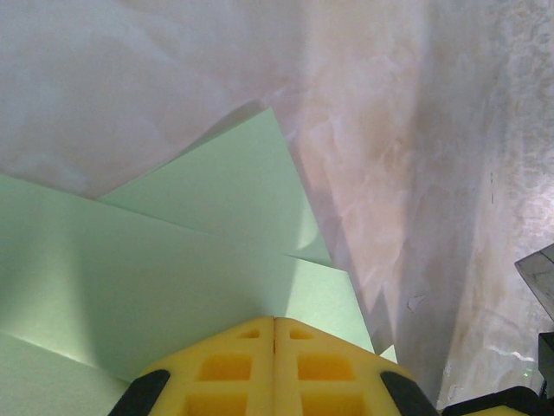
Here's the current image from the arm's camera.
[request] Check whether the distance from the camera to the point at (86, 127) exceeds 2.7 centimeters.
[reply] Yes
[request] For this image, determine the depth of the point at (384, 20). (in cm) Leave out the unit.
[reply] 13.4
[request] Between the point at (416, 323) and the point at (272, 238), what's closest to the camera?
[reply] point at (272, 238)
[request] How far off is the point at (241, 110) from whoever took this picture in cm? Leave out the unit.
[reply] 9.0
